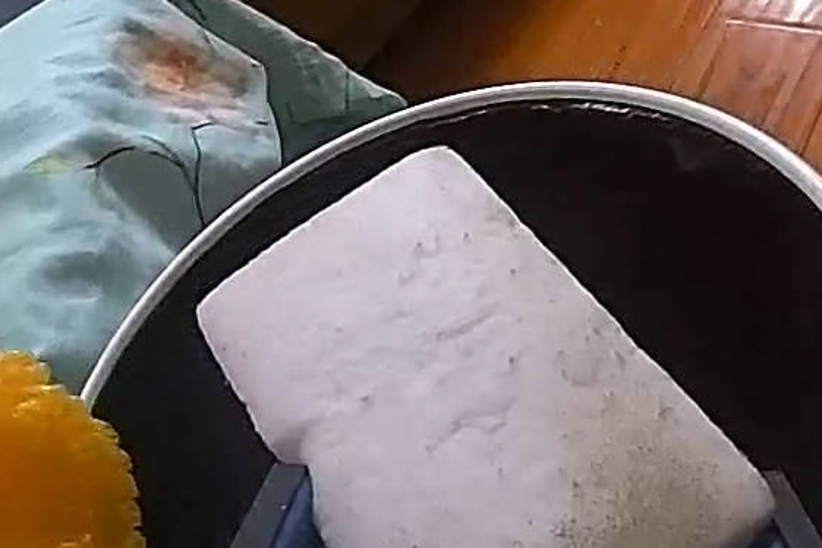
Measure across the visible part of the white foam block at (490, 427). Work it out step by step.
True size ≈ 4.4 cm
Endpoints: (326, 544), (623, 333)
Size in pixels = √((623 − 326)² + (544 − 333)²) = 364 px
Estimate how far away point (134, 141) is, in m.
0.284
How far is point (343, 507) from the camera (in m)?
0.104
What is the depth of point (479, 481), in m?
0.102
